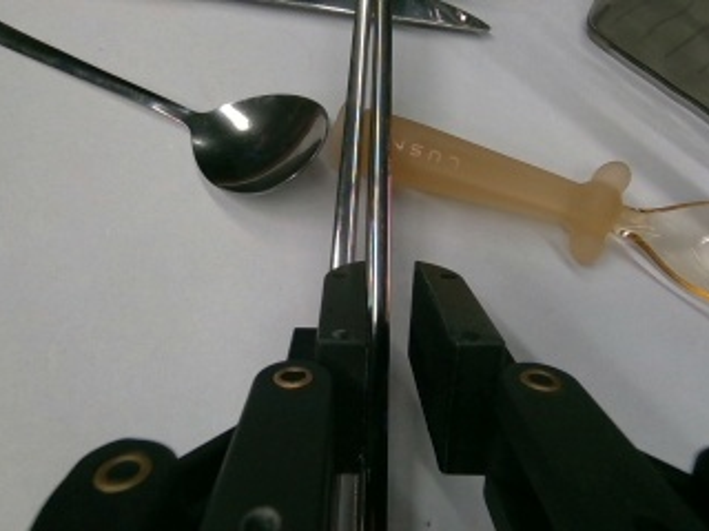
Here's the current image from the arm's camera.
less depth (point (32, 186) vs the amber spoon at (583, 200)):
The amber spoon at (583, 200)
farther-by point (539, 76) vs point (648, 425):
45 mm
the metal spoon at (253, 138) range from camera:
130 mm
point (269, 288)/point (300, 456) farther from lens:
Point (269, 288)
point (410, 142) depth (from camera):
126 mm
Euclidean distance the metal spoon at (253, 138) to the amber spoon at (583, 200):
89 mm
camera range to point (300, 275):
132 mm
